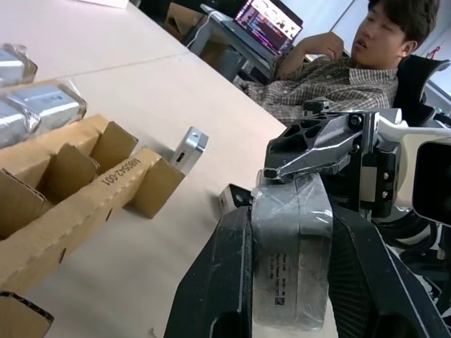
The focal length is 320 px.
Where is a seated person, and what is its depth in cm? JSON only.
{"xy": [352, 64], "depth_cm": 95.6}
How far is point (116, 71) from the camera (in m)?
0.40
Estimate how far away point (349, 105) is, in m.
0.88
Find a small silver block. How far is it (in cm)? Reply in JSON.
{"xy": [190, 147], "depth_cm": 30.8}
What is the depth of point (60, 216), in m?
0.16
